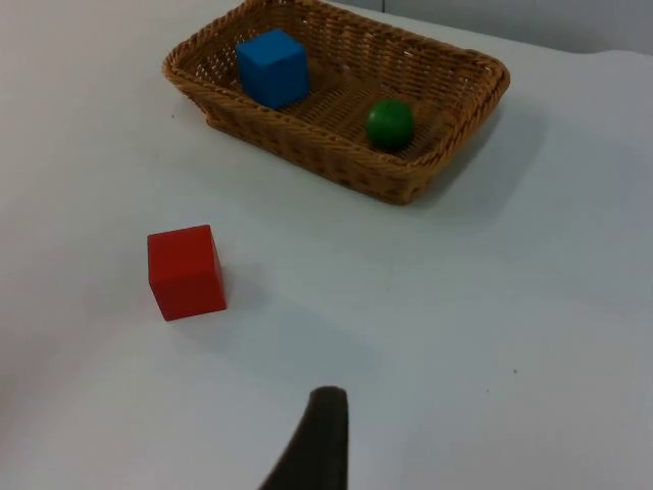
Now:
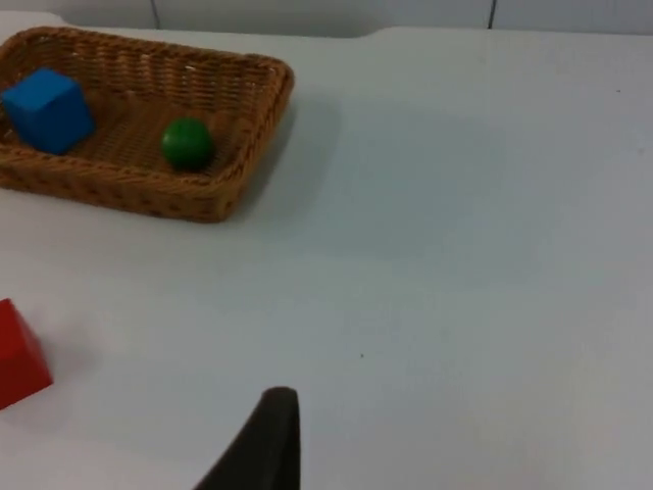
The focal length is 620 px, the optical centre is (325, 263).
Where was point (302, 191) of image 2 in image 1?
[488, 193]
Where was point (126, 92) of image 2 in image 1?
[341, 66]
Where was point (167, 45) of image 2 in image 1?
[392, 28]
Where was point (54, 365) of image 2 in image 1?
[231, 294]
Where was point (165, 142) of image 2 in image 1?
[371, 118]
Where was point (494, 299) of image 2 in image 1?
out of view
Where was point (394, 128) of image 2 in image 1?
[600, 151]
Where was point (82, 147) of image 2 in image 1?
[293, 108]
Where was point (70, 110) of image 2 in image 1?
[293, 73]
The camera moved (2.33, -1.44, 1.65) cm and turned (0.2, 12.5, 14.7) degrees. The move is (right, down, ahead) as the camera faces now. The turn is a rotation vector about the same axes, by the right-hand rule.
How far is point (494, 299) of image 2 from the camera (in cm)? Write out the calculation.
In image 1: out of view, so can't triangulate
Depth by eye ~ 46.8 cm
